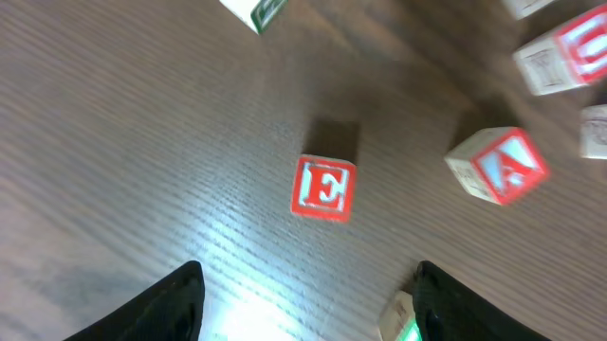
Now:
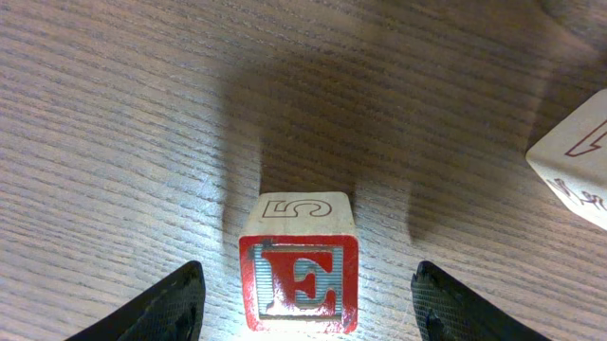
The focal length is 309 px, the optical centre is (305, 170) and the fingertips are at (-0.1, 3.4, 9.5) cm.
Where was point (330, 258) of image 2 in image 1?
[341, 175]
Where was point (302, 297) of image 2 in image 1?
[322, 196]
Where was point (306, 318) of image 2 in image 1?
[323, 209]
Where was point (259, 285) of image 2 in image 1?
[303, 186]
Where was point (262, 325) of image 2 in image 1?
[299, 210]
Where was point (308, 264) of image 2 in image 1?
[329, 177]
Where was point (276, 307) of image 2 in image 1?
[309, 200]
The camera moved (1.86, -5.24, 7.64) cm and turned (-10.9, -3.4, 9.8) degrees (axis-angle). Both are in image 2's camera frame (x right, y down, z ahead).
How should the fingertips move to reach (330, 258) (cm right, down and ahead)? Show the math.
In image 1: (341, 175)
Lens distortion: small
With the camera's turn undone = (341, 175) rotated by (10.9, 3.4, -9.8) degrees = (356, 108)
Shift in y = 108 - 258 = -150 px
Pixels from centre = 108 - 170 = -62 px
Depth = (focal length * move down - pixels from centre * move ahead) / shift = (309 * (-5.24) - (-62) * 7.64) / (-150) = (-1619.16 - (-473.68)) / (-150) = -1145.48 / (-150) = 7.6 cm
Right of the camera = (x - centre x) * depth / focal length = (330 - 305) * 7.6 / 309 = 0.6 cm
Down from the camera = (y - centre y) * depth / focal length = (258 - 170) * 7.6 / 309 = 2.2 cm
From the fingertips = (right, down, depth) - fingertips = (0.6, 2.2, 7.6) - (-0.1, 3.4, 9.5) = (0.7, -1.2, -1.9) cm
Between the fingers? no
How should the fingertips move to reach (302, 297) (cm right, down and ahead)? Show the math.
In image 1: (322, 196)
Lens distortion: small
With the camera's turn undone = (322, 196) rotated by (10.9, 3.4, -9.8) degrees = (340, 132)
Shift in y = 132 - 297 = -165 px
Pixels from centre = 132 - 170 = -38 px
Depth = (focal length * move down - pixels from centre * move ahead) / shift = (309 * (-5.24) - (-38) * 7.64) / (-165) = (-1619.16 - (-290.32)) / (-165) = -1328.84 / (-165) = 8.1 cm
Right of the camera = (x - centre x) * depth / focal length = (302 - 305) * 8.1 / 309 = -0.1 cm
Down from the camera = (y - centre y) * depth / focal length = (297 - 170) * 8.1 / 309 = 3.3 cm
From the fingertips = (right, down, depth) - fingertips = (-0.1, 3.3, 8.1) - (-0.1, 3.4, 9.5) = (0.0, -0.1, -1.4) cm
Between the fingers? yes
